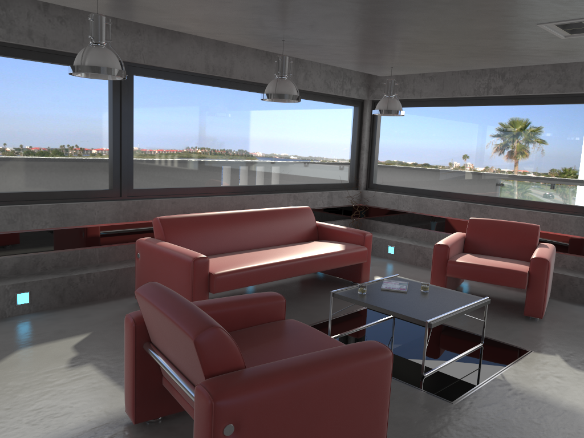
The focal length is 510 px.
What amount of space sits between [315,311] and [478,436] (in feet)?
7.69

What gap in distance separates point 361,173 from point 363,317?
12.8 feet

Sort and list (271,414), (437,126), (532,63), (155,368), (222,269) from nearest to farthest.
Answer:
(271,414)
(155,368)
(222,269)
(532,63)
(437,126)

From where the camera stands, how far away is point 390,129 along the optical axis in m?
8.26

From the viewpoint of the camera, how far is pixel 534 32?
13.1ft

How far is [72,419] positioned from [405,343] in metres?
2.71

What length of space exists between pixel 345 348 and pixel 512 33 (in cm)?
304

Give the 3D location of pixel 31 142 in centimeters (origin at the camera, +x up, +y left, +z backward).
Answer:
(75, 255, -495)

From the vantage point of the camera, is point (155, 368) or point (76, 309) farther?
point (76, 309)

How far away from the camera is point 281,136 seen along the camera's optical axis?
23.9ft

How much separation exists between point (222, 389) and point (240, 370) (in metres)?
0.18

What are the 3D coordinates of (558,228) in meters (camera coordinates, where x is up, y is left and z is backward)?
(-0.12, -3.36, -6.38)

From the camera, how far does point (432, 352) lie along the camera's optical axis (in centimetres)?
426

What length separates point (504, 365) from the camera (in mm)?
4064

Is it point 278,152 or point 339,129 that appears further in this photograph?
point 339,129

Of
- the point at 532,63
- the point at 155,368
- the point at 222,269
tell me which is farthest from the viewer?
the point at 532,63

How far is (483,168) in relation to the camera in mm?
7210

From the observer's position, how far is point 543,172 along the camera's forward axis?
6636mm

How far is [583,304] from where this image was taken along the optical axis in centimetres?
588

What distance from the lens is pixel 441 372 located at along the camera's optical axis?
3.88m

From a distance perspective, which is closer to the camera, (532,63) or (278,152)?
(532,63)

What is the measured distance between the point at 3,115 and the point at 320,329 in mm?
3574

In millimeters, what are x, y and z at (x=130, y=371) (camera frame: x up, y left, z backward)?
(-862, 910, -2858)
